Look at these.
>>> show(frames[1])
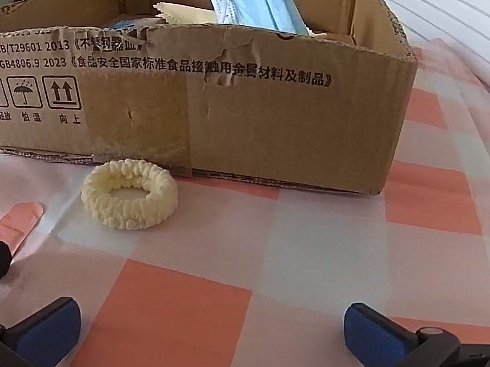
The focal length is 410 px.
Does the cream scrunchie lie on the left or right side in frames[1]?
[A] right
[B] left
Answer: B
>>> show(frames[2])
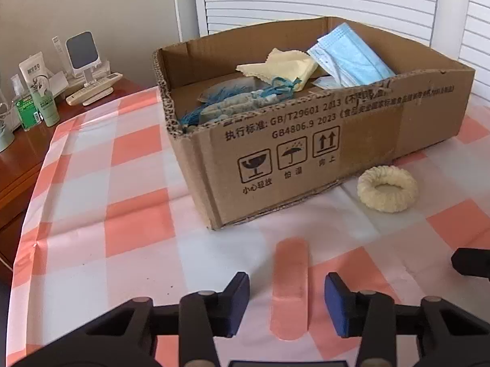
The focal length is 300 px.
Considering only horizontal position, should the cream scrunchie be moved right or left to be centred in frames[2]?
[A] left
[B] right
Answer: A
